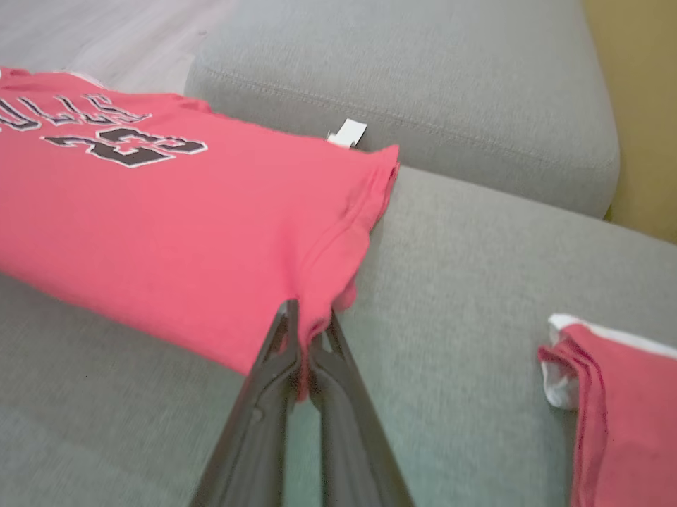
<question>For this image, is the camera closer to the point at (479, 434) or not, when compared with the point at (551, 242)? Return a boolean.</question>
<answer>true</answer>
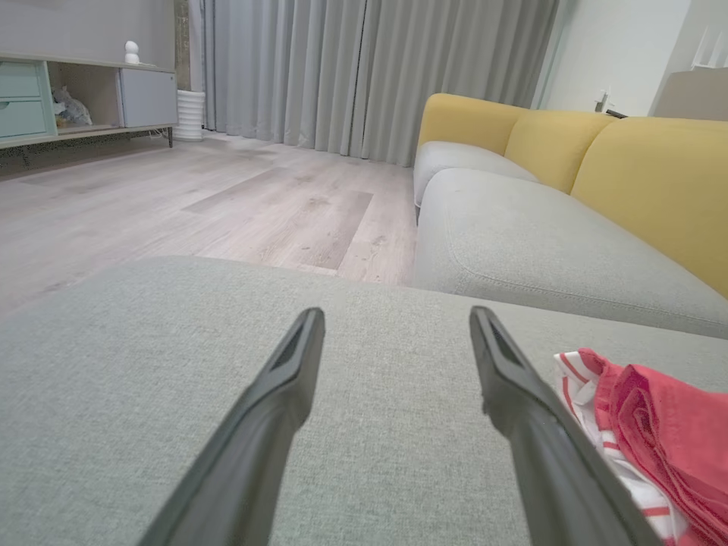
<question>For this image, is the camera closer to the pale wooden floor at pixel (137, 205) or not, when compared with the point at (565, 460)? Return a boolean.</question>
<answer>false</answer>
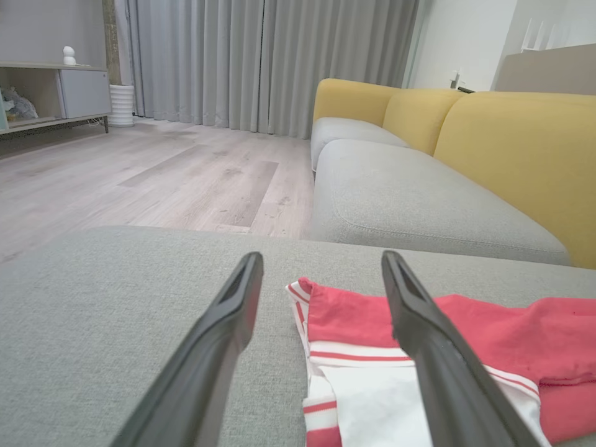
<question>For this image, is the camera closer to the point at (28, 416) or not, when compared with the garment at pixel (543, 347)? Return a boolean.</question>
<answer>true</answer>
